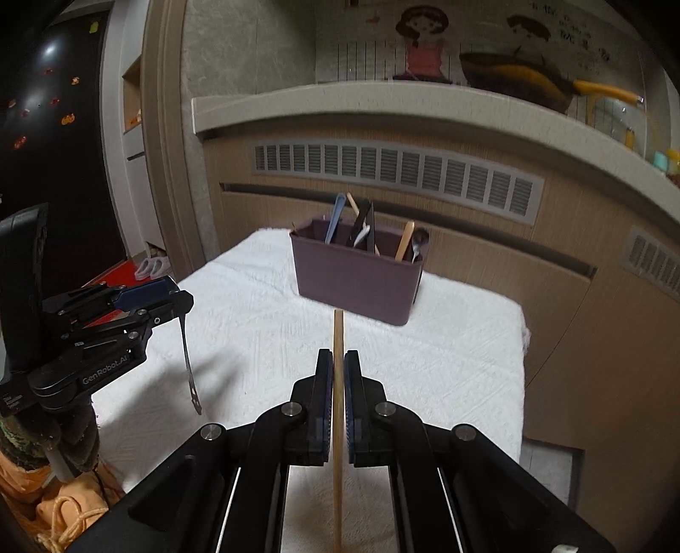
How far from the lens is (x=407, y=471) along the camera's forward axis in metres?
0.05

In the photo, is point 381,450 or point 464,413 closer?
point 381,450

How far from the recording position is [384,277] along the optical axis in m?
0.32

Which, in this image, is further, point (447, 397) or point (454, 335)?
point (454, 335)

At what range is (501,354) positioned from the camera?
307 mm

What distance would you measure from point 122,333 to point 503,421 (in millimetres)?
359

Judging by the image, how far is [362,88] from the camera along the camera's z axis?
32.6 centimetres

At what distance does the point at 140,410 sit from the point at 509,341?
513 millimetres

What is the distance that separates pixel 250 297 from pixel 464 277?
37.5 cm

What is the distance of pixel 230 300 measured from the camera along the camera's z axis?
0.41m

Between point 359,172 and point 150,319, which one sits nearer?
point 150,319

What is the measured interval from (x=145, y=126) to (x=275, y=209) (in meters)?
0.50

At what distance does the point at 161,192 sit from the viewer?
58.0cm

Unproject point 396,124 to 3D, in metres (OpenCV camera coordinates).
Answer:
(0.094, -0.265, 0.359)

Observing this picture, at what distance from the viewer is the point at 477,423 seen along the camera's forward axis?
0.756ft

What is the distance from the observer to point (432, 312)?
15.07 inches

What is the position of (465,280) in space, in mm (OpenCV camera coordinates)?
(231, -14, 439)
